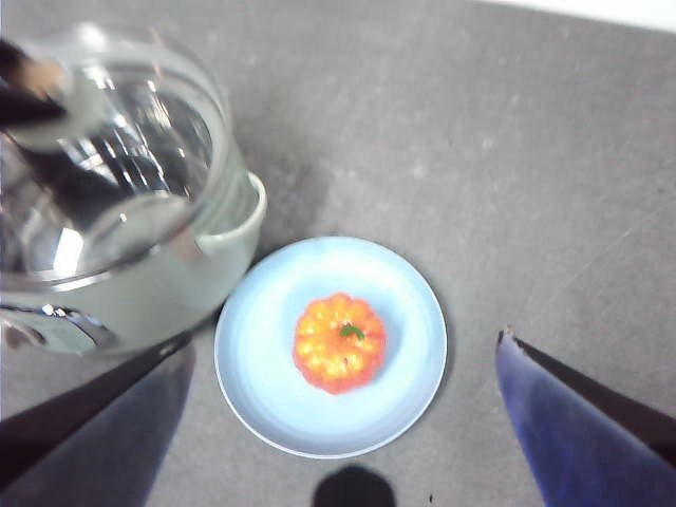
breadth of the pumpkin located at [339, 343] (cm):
7.6
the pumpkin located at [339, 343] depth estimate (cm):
37.2
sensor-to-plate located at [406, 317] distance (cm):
43.6
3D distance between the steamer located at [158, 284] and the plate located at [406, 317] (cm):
21.4
